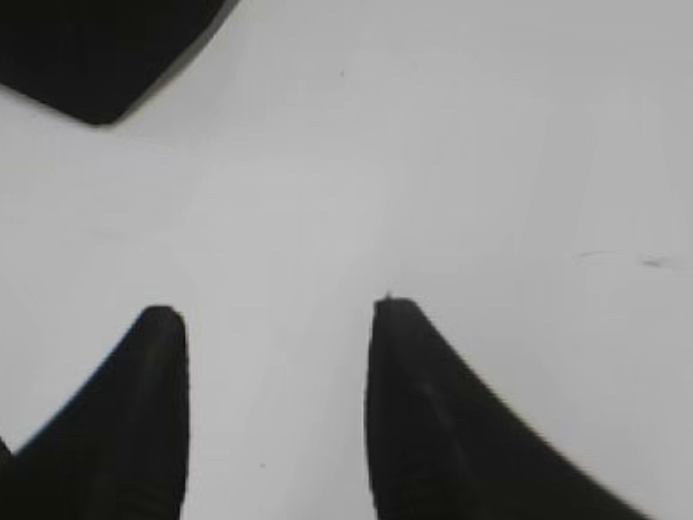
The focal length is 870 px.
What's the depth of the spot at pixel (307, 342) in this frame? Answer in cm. about 36 centimeters
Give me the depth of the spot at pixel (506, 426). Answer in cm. about 9 centimeters
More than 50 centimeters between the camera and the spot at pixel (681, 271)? no
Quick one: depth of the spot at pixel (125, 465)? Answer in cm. about 8 centimeters
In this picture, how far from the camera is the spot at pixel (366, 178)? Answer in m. about 0.40 meters
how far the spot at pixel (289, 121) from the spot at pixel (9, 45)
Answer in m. about 0.13 meters
